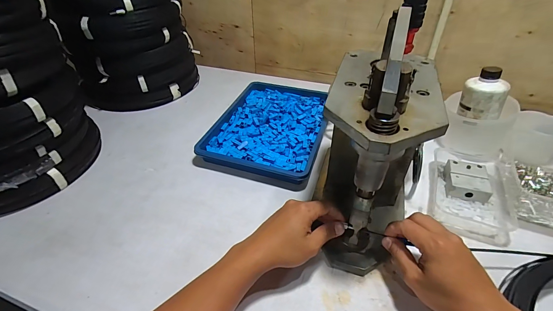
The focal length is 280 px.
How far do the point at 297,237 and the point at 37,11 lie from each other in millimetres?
505

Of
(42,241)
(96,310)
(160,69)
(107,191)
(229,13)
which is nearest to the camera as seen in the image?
(96,310)

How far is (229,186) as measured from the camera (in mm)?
538

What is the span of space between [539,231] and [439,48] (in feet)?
1.739

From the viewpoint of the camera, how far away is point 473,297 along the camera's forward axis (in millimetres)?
290

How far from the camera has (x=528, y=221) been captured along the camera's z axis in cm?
46.2

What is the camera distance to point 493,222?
0.462m

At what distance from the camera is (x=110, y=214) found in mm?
472

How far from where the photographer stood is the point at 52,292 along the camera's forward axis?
14.75 inches

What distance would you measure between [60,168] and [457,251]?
623 millimetres

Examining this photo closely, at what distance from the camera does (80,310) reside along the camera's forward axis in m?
0.355

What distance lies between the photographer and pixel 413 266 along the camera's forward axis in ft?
1.107

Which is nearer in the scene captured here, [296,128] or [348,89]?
[348,89]

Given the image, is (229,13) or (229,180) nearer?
(229,180)

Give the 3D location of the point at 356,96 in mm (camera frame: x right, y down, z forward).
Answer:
(99, -73, 349)

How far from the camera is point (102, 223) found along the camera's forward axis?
0.460m

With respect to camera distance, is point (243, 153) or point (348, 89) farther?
point (243, 153)

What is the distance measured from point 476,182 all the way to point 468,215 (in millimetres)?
62

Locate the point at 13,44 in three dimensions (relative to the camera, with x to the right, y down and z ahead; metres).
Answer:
(-0.368, -0.155, 0.392)

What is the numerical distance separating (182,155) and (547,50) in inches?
36.38

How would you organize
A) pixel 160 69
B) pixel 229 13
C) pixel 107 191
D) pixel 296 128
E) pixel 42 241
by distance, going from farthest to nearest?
pixel 229 13 > pixel 160 69 > pixel 296 128 > pixel 107 191 > pixel 42 241

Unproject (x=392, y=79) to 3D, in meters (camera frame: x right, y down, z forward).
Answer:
(0.117, -0.077, 0.283)

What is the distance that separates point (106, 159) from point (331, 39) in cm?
69.3
